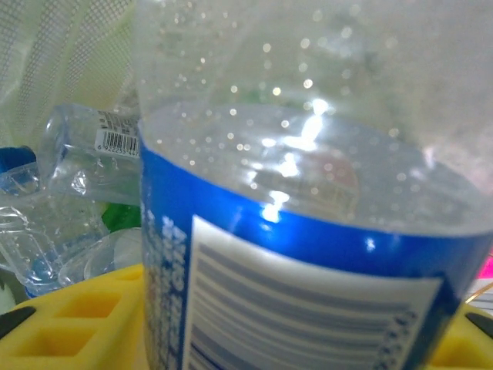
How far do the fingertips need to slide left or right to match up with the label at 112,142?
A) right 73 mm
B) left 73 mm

B) left 73 mm

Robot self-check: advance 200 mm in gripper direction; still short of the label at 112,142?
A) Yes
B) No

B) No

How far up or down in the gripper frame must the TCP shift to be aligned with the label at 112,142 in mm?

Up 13 mm

